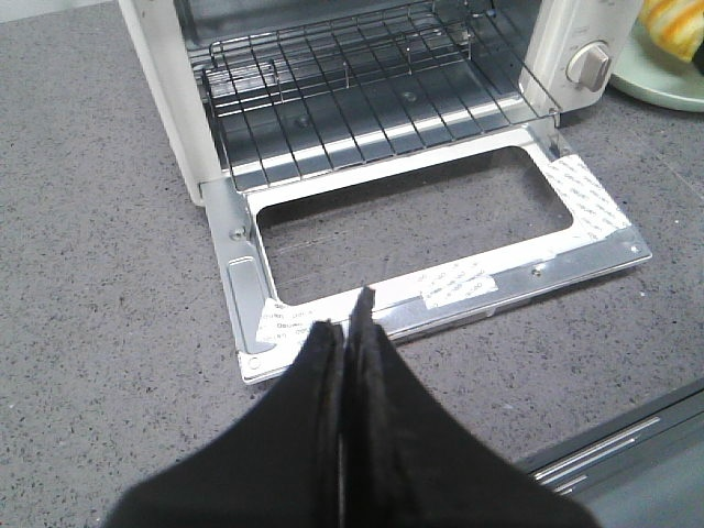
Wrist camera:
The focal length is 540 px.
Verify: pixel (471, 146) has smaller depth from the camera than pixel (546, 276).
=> no
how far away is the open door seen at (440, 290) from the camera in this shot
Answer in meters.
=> approx. 0.355 m
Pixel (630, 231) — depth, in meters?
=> approx. 0.379 m
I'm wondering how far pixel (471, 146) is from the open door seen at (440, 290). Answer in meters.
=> approx. 0.139 m
